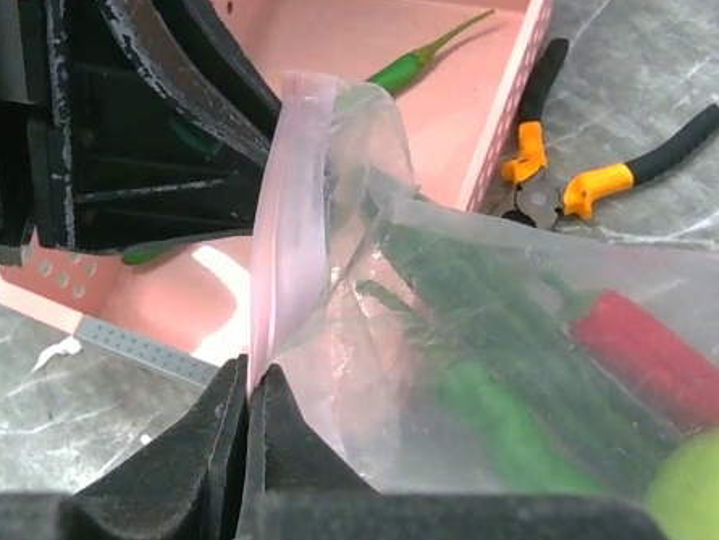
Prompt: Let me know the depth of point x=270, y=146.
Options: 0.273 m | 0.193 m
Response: 0.193 m

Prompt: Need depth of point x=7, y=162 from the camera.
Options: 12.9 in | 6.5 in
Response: 6.5 in

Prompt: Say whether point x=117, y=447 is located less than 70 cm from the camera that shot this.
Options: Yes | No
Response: Yes

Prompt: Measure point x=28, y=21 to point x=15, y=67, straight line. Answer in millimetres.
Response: 12 mm

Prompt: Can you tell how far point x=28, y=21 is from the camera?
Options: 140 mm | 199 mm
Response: 140 mm

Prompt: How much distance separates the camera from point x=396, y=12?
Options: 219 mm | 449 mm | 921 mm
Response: 449 mm

